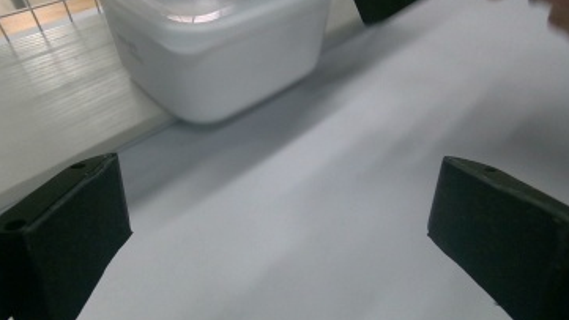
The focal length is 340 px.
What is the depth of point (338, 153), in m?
0.216
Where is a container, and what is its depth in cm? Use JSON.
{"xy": [221, 52], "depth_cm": 17.6}
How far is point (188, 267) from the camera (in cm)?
16.5
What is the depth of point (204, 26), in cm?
16.0
